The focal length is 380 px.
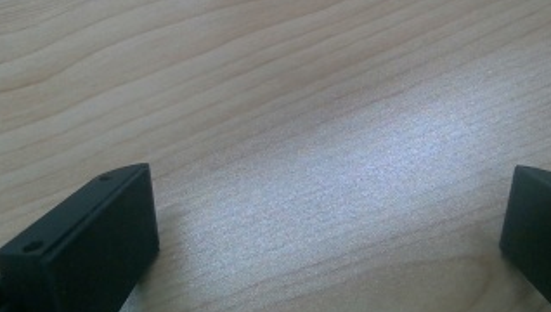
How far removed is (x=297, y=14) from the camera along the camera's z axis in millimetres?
140

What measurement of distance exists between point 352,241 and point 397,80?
58 mm

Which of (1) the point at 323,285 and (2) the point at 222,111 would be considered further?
(2) the point at 222,111

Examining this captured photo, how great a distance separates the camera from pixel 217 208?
108 mm

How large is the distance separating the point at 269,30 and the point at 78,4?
74 millimetres

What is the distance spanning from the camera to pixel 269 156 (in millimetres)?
114

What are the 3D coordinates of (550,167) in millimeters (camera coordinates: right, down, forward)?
(83, 3, 109)

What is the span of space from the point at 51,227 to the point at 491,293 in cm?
10.0

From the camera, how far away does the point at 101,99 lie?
126 mm

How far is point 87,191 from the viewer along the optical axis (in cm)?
7.5

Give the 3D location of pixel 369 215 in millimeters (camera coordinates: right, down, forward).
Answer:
(27, 17, 105)

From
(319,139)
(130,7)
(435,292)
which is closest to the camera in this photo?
(435,292)

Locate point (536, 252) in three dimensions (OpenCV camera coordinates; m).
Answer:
(0.054, 0.020, 0.075)

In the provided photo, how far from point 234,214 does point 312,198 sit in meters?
0.02

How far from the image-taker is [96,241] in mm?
67

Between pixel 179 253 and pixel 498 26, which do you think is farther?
pixel 498 26

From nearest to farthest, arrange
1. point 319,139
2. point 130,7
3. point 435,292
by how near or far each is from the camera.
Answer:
1. point 435,292
2. point 319,139
3. point 130,7

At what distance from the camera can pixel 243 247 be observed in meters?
0.10

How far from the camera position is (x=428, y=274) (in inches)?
3.81

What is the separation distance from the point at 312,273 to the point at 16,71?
12.0 centimetres

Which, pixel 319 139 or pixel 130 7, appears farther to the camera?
pixel 130 7

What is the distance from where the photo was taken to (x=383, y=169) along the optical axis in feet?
0.36

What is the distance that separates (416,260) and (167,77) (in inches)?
3.83
